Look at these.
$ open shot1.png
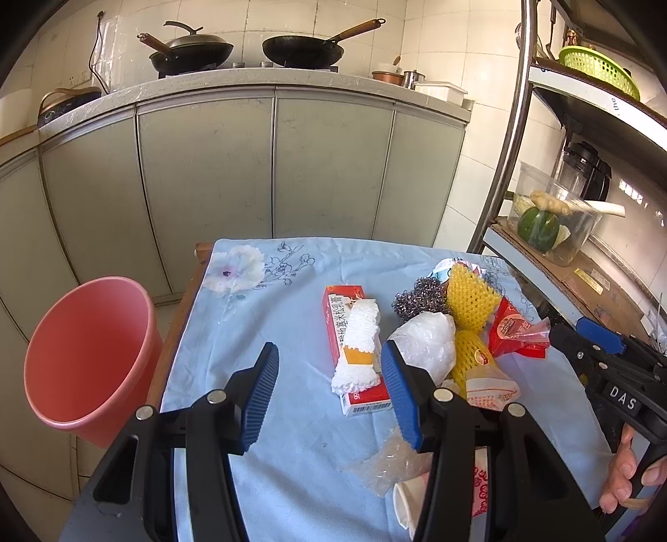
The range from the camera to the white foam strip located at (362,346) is 203 millimeters.
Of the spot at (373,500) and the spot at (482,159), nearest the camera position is the spot at (373,500).
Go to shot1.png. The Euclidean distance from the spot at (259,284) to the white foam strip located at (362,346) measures 158 millimeters.
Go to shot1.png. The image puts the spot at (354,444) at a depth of 173 millimeters.
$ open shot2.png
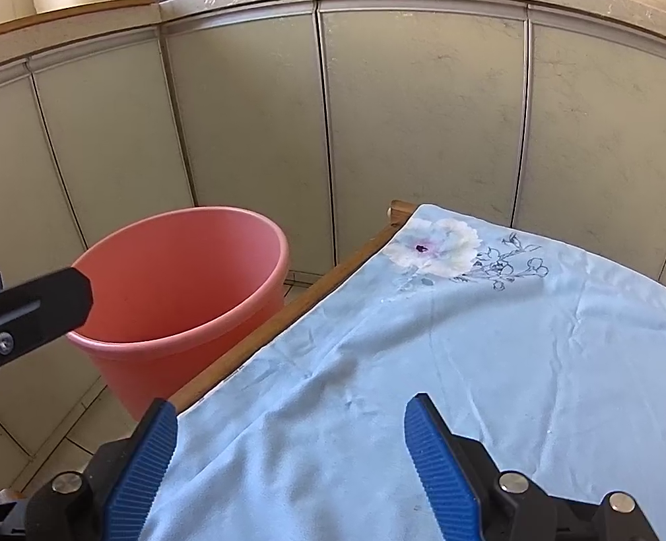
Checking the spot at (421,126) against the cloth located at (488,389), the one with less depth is the cloth located at (488,389).
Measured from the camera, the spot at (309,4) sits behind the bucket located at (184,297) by 202 millimeters.
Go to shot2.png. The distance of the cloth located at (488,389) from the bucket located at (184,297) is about 362 millimeters.
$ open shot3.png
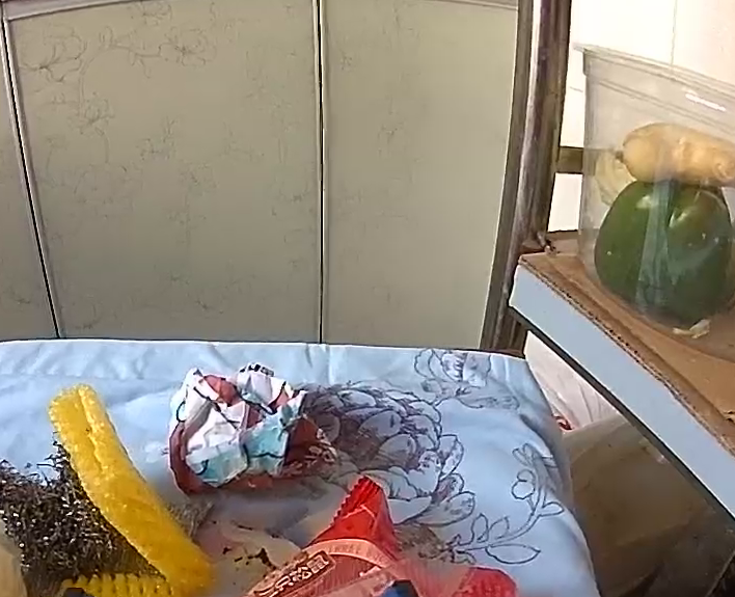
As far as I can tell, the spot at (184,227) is 837 millimeters from the camera.
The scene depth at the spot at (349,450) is 307 millimeters.
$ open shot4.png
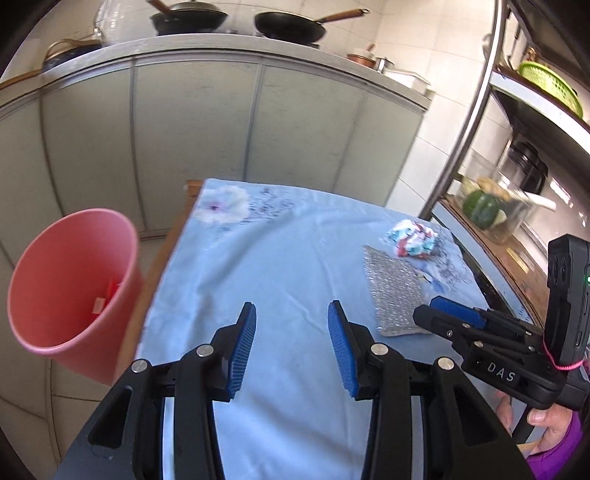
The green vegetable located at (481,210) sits 386 millimeters from the camera.
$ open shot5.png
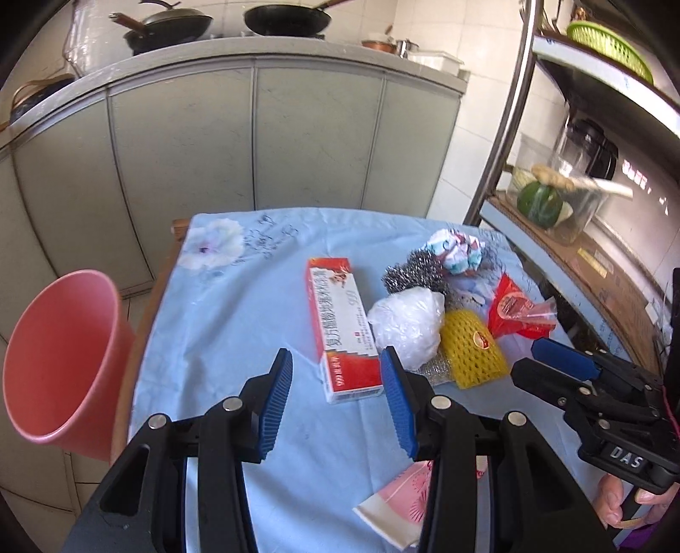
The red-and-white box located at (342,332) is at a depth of 200 millimeters.
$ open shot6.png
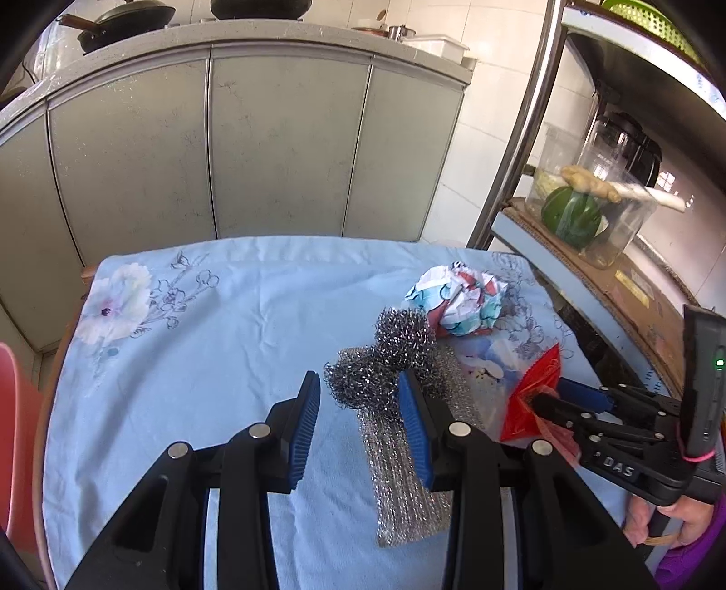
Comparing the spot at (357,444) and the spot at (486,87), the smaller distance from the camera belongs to the spot at (357,444).
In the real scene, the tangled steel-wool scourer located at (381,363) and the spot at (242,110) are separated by 624 millimeters, point to point.
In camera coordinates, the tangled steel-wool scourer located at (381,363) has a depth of 141 millimeters.
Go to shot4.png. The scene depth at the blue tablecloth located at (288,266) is 260 millimeters.
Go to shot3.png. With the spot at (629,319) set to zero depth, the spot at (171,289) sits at 486 millimeters.
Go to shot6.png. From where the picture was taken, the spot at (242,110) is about 460 millimeters away.
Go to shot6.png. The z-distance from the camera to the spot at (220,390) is 153 millimeters.
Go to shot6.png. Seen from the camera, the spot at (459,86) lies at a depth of 651 millimeters.
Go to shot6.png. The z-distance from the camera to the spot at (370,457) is 141 millimeters.
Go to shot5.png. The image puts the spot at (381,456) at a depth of 157 millimeters.
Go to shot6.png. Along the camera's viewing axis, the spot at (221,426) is 139 millimeters out.
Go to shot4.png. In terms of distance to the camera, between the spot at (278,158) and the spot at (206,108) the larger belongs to the spot at (278,158).
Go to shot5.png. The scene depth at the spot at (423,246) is 321 millimeters.
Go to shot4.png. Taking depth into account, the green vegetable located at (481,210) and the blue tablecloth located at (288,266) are 472 millimeters apart.
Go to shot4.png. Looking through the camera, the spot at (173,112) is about 524 millimeters away.
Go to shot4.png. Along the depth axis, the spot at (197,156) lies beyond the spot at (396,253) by 337 millimeters.
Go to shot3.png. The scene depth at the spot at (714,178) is 324 millimeters.
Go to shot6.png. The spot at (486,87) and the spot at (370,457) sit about 984 millimeters from each other.
